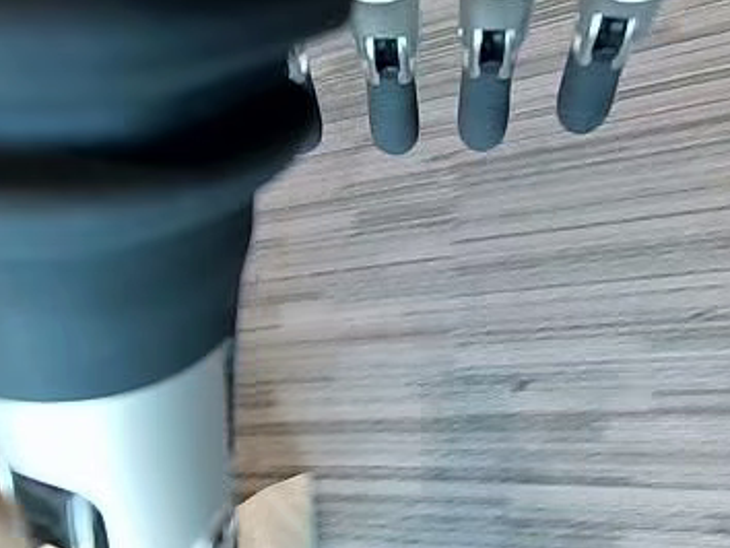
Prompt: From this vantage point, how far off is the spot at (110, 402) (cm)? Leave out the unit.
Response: 7.1

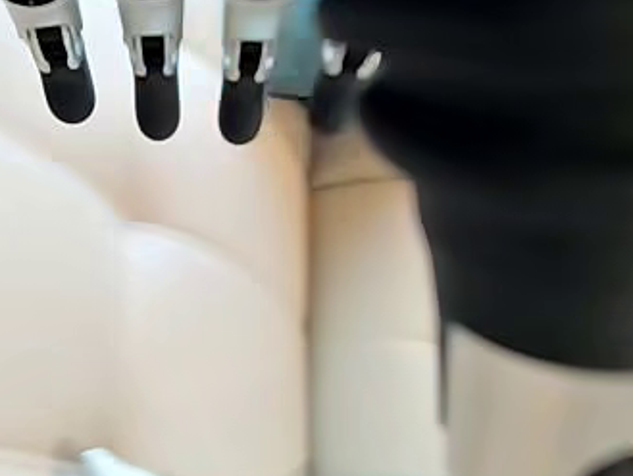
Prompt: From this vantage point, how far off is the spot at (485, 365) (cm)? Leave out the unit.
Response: 6.6

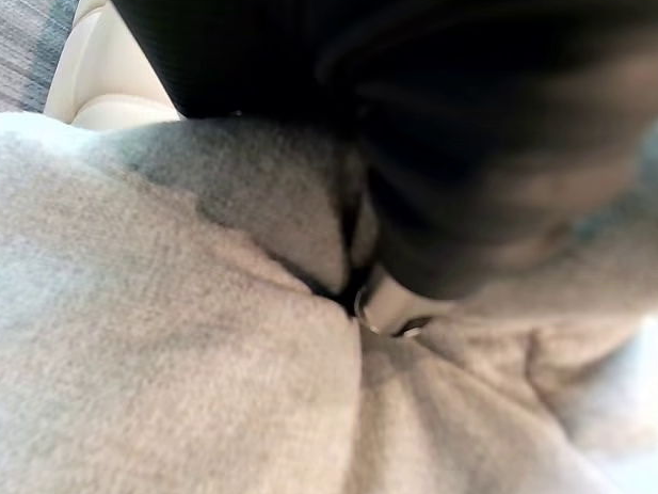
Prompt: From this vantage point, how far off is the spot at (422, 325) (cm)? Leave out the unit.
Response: 9.4

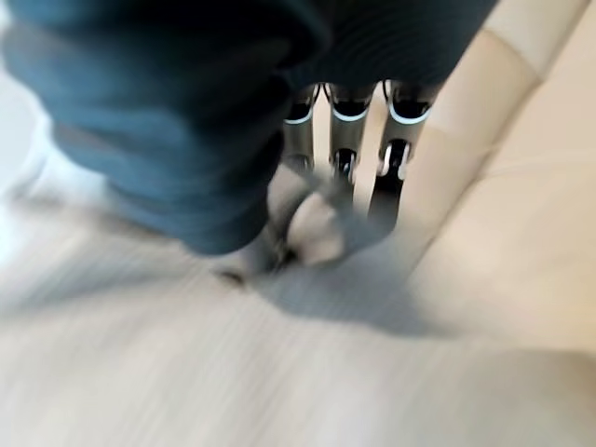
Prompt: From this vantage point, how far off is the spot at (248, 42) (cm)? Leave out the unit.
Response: 4.7

